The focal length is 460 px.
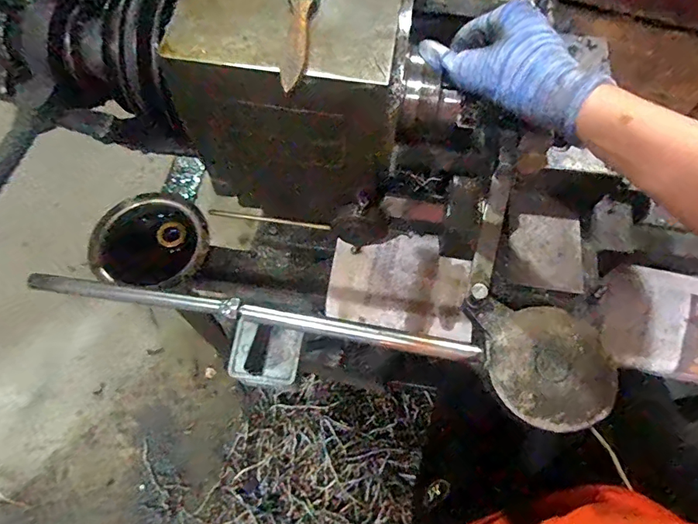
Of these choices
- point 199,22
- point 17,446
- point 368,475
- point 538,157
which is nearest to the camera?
point 199,22

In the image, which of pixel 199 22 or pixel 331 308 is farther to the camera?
pixel 331 308

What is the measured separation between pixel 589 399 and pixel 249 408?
98.8 centimetres

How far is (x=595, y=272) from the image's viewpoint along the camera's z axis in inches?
17.02

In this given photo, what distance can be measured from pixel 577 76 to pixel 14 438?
4.851ft

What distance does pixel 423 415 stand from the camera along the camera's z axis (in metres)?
1.15

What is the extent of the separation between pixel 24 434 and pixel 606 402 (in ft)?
4.57

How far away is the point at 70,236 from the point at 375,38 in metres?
1.39

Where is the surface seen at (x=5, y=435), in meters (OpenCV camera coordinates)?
(-0.898, 0.452, 1.198)

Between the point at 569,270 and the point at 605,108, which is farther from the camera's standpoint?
the point at 569,270

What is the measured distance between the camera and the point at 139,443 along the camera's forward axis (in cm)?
118.9

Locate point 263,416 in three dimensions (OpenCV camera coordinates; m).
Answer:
(-0.218, 0.396, 1.175)

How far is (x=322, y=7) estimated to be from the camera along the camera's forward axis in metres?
0.35

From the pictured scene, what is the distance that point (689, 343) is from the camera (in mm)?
543

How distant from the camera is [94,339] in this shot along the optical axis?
1284 mm

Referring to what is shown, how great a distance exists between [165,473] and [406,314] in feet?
2.98

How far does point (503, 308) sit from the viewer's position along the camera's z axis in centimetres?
40.1

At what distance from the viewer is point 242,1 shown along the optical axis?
35.8 cm

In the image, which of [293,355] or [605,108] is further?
[293,355]

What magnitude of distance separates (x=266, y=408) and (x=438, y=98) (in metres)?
0.98

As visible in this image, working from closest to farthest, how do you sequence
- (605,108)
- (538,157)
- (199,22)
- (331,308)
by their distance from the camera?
1. (605,108)
2. (199,22)
3. (538,157)
4. (331,308)

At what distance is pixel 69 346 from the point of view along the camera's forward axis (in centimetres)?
128.5

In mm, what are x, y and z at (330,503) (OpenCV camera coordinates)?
(-43, 556, 1057)
